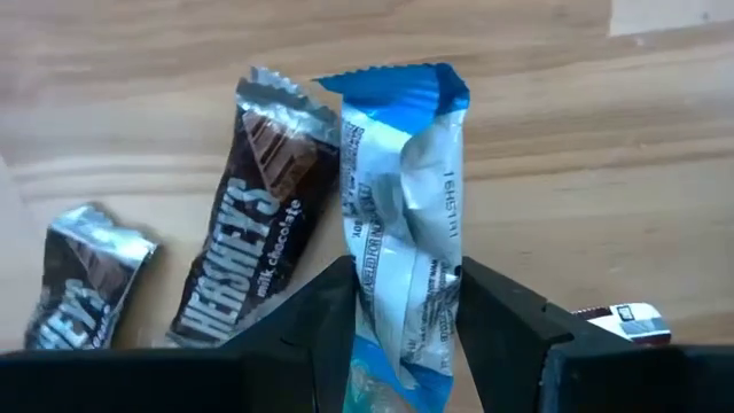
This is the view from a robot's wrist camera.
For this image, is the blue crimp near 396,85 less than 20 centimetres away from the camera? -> Yes
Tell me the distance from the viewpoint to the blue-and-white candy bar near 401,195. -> That's 8.4 centimetres.
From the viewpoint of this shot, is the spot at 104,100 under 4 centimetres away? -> No
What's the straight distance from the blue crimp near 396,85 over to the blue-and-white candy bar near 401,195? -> About 2.4 centimetres.
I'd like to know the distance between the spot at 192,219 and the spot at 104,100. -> Looks like 3.7 centimetres.
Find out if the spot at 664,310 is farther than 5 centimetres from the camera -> Yes
